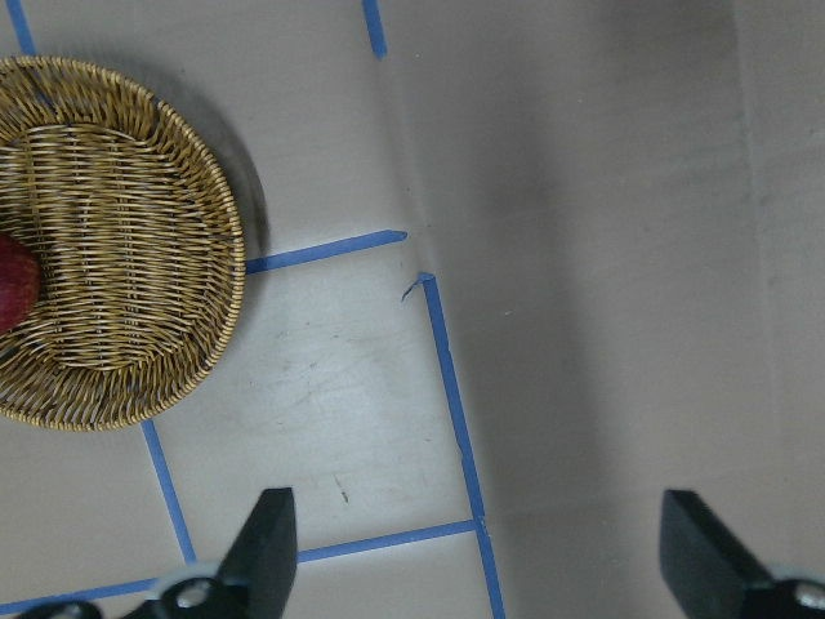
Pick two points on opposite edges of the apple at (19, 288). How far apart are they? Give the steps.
Actual size ≈ 5.2 cm
Opposite edges: (19, 244), (19, 323)
Apparent size = 323 − 244 = 79 px
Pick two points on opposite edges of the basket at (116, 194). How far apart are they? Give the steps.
Actual size ≈ 22.8 cm
Opposite edges: (122, 76), (122, 426)
Apparent size = 426 − 76 = 350 px
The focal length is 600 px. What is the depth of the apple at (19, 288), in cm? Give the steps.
Depth = focal length × actual size ÷ apparent size = 600 × 5.2 ÷ 79 = 39.5 cm
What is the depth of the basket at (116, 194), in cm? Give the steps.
Depth = focal length × actual size ÷ apparent size = 600 × 22.8 ÷ 350 = 39.1 cm
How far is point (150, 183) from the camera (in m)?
0.41
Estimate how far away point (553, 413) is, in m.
0.45
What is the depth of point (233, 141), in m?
0.41
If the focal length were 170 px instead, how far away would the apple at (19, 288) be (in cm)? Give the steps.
Depth = focal length × actual size ÷ apparent size = 170 × 5.2 ÷ 79 = 11.2 cm
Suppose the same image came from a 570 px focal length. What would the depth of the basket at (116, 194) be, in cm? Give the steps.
Depth = focal length × actual size ÷ apparent size = 570 × 22.8 ÷ 350 = 37.1 cm
